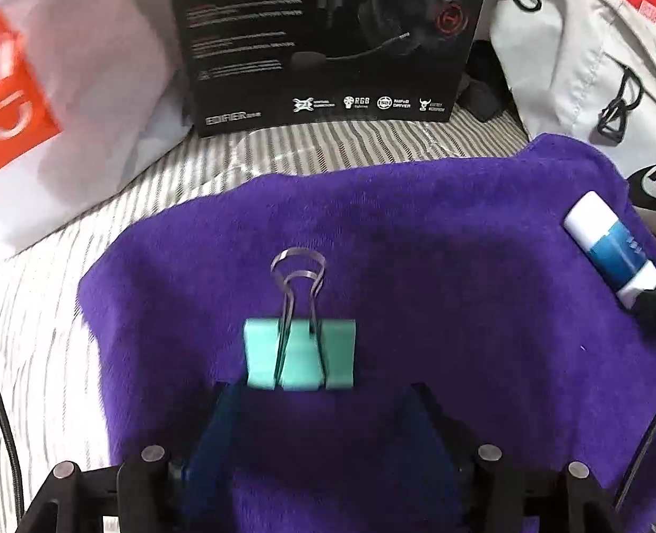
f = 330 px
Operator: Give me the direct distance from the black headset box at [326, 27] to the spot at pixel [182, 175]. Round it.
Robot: Approximately 0.14 m
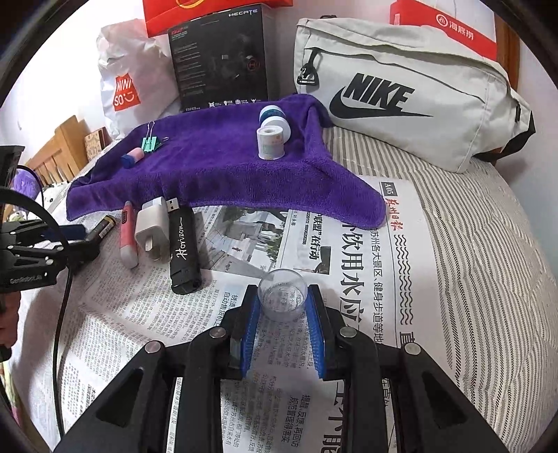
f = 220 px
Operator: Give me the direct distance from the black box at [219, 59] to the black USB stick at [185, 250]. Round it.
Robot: Approximately 0.40 m
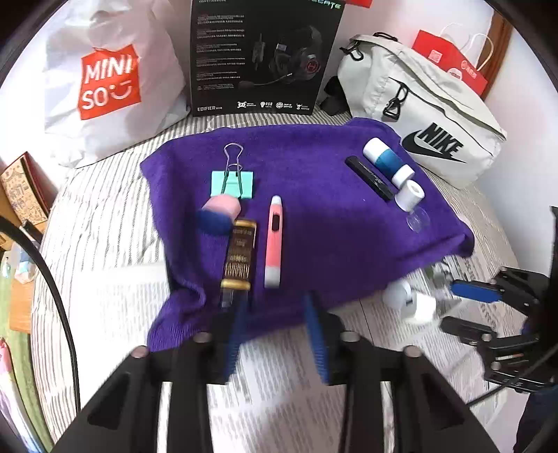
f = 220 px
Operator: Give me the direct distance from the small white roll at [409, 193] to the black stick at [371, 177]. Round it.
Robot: Approximately 0.05 m
